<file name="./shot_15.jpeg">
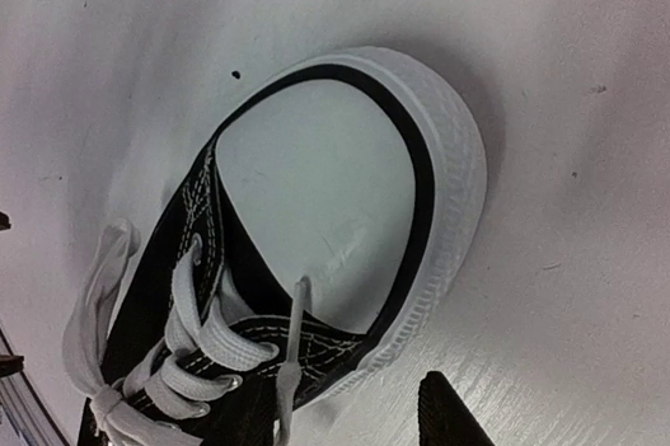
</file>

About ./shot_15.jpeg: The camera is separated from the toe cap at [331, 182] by 9.6 centimetres.
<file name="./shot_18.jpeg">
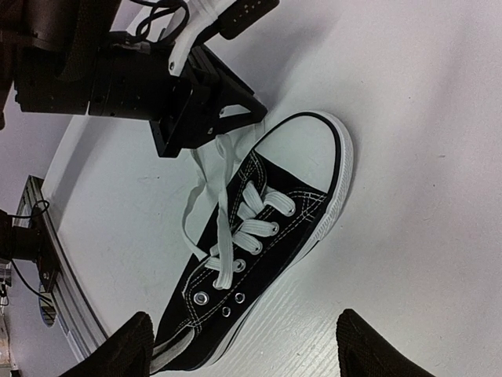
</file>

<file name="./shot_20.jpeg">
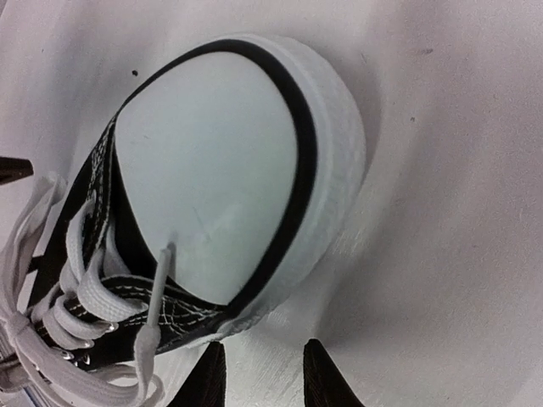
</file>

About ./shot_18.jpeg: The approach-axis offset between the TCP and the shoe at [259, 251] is 7.6 centimetres.
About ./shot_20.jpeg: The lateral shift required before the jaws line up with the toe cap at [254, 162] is 0.5 centimetres left.
